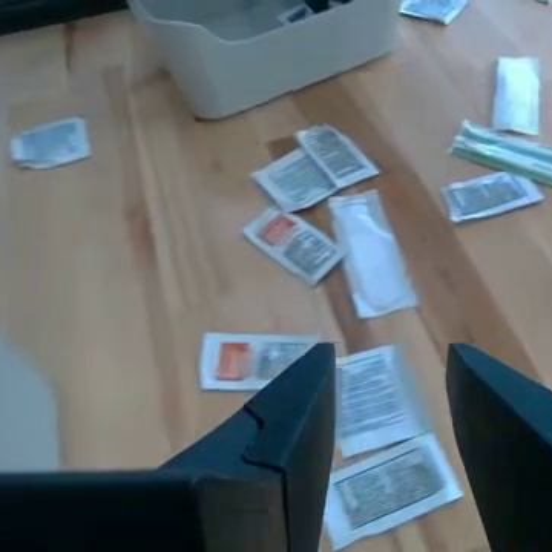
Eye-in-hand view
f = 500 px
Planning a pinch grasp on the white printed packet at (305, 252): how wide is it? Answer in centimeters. 3.1 cm
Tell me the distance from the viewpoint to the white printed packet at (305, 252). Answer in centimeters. 30.1 cm
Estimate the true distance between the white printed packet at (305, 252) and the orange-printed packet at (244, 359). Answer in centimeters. 7.5 cm
